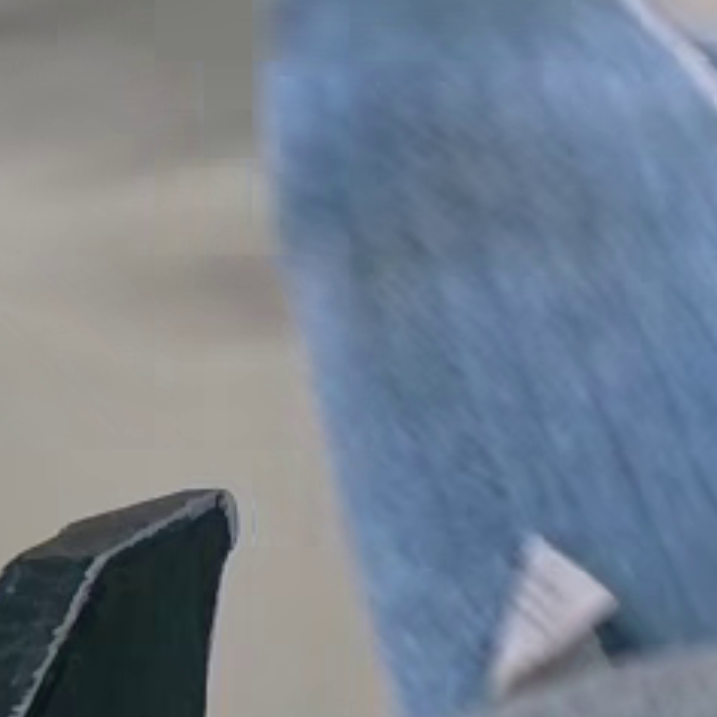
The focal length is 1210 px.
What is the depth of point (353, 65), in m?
0.263
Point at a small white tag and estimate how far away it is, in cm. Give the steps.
Location: (554, 615)
Endpoints: (504, 613), (597, 640)
Span in the image = √((597 − 504)² + (640 − 613)²) = 97 px
Physical span ≈ 1.5 cm
Depth = focal length × physical span ÷ span in the image = 1210 × 1.5 ÷ 97 = 18.7 cm
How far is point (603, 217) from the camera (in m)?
0.239
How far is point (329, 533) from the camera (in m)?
0.200
